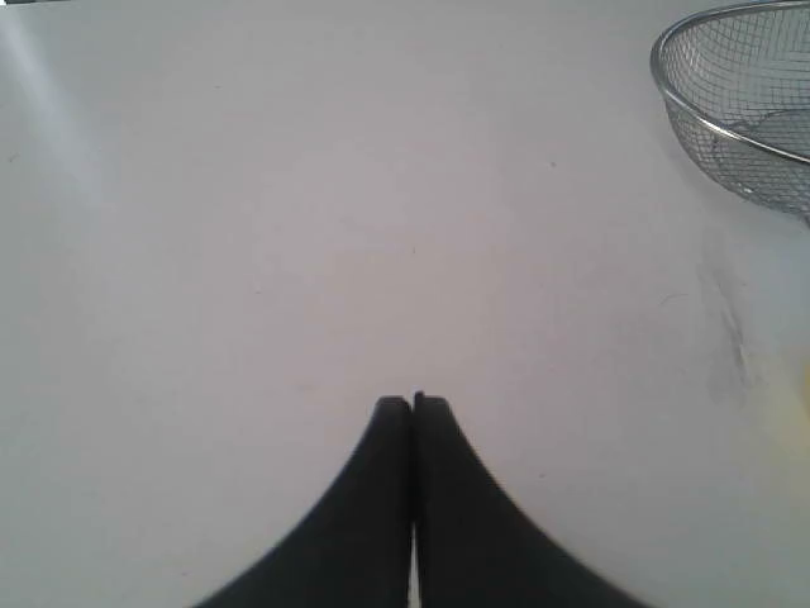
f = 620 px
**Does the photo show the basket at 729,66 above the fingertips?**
yes

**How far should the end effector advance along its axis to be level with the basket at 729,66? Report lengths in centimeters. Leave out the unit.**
34.3

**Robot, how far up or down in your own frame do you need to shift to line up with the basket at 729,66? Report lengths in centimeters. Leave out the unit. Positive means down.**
-5.5

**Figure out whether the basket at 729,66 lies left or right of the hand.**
right

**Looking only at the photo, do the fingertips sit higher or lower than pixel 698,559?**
higher

